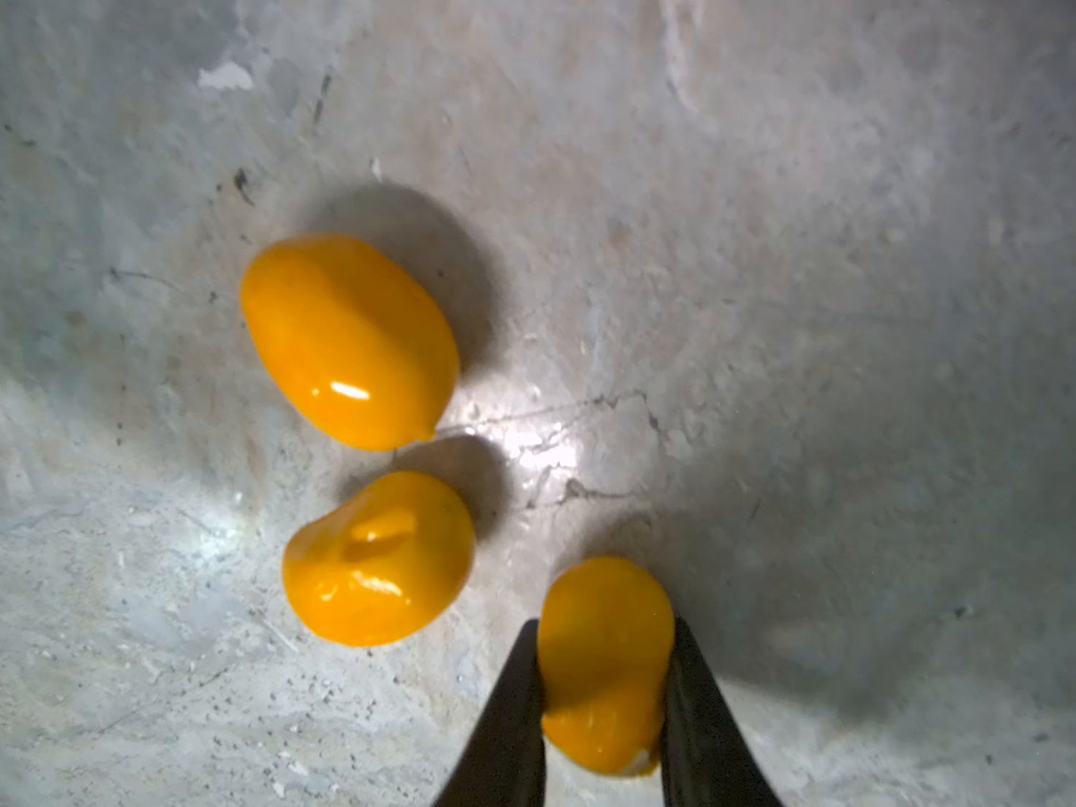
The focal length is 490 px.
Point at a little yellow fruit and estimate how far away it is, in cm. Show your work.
Pixel: (608, 612)
Edge pixels: (537, 656), (666, 672)
Span in the image = sqrt((666 - 537)^2 + (672 - 656)^2) = 130 px
Physical span ≈ 2.1 cm
Depth = focal length * physical span / span in the image = 490 * 2.1 / 130 = 7.9 cm
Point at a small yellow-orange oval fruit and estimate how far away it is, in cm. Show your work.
Pixel: (377, 564)
Edge pixels: (299, 617), (467, 510)
Span in the image = sqrt((467 - 299)^2 + (617 - 510)^2) = 199 px
Physical span ≈ 3.6 cm
Depth = focal length * physical span / span in the image = 490 * 3.6 / 199 = 8.9 cm
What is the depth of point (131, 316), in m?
0.107
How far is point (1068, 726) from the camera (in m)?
0.087
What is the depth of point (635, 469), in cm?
9.2
